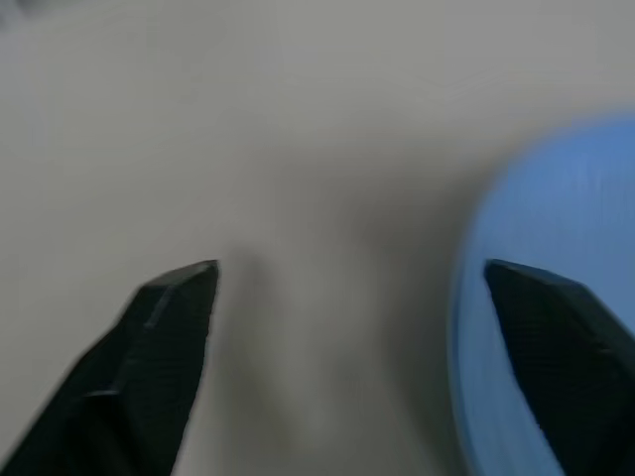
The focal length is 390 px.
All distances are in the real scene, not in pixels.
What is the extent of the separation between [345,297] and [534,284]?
54 mm

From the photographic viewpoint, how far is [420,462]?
0.317ft

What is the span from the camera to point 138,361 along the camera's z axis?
0.203ft

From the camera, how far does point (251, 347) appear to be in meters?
0.109

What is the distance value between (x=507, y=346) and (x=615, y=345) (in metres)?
0.028

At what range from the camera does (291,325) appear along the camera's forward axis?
0.114m

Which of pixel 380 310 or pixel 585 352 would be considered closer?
pixel 585 352

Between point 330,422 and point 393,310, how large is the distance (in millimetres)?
36

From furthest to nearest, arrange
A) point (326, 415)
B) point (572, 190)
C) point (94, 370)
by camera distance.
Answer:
point (572, 190) → point (326, 415) → point (94, 370)

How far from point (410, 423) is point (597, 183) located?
11.0 cm

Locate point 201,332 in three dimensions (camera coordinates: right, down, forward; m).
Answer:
(-0.026, 0.021, 0.087)

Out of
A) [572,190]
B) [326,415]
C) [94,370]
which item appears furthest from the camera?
[572,190]

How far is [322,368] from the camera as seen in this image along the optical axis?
10.9cm

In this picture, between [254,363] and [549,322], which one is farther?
[254,363]

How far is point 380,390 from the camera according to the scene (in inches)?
4.17

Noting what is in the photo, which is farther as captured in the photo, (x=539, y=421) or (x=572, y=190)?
(x=572, y=190)

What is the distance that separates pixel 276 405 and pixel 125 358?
52 mm

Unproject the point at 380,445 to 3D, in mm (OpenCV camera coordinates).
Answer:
(16, 53, 99)

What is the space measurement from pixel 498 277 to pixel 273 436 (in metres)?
0.068

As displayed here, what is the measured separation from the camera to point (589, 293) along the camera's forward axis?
0.074m

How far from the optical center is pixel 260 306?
4.56 inches

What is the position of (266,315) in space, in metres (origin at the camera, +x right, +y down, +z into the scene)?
(-0.015, 0.022, 0.115)

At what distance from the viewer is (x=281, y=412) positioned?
0.102 meters
